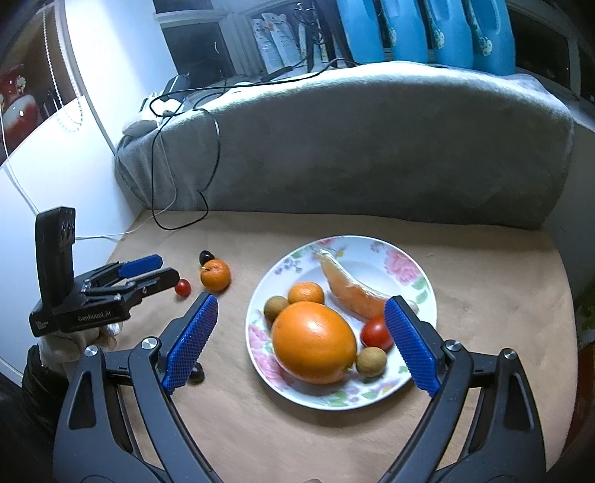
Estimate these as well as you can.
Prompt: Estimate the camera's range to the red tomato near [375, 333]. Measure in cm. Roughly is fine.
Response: 17 centimetres

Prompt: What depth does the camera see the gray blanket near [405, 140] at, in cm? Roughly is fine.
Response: 21 centimetres

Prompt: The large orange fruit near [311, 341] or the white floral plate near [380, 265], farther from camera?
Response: the white floral plate

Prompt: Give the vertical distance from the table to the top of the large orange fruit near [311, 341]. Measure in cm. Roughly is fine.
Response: 6 centimetres

